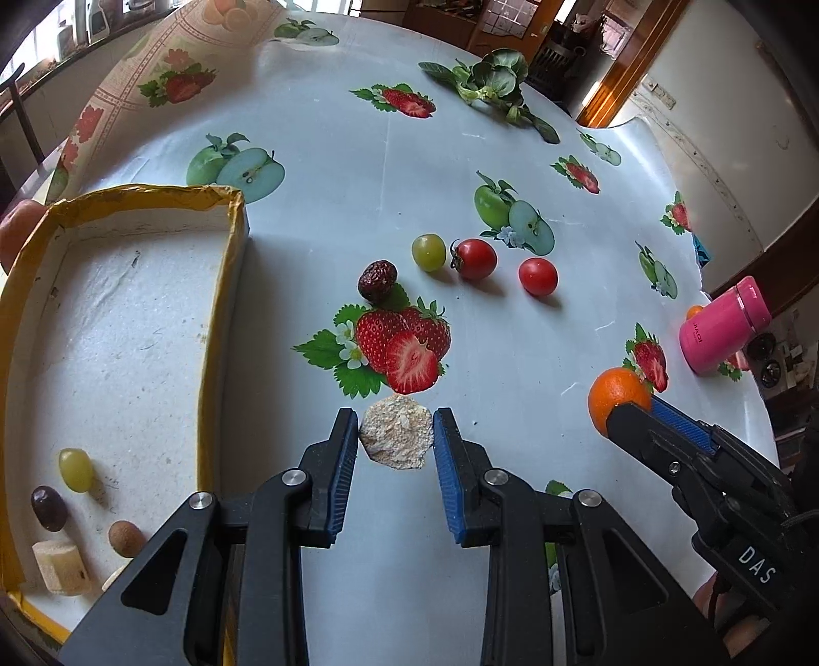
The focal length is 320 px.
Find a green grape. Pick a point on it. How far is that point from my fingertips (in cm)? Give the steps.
Where the fingertips would meet: at (393, 418), depth ≈ 13.1 cm
Green grape: at (428, 248), depth ≈ 20.6 cm
Forward = object depth - fingertip depth = 20.6 - 13.1 = 7.5 cm
Right of the fingertips ≈ 2.3 cm
Down from the fingertips ≈ -9.3 cm
Distance = √(forward² + right² + down²) = √(7.5² + 2.3² + (-9.3)²) = 12.2 cm
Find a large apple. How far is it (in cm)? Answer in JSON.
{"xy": [254, 172], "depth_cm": 21.3}
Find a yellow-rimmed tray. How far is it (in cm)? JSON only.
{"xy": [132, 315], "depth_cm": 15.1}
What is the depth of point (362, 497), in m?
0.149
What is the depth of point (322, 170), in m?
0.226
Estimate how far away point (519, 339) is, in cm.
21.5
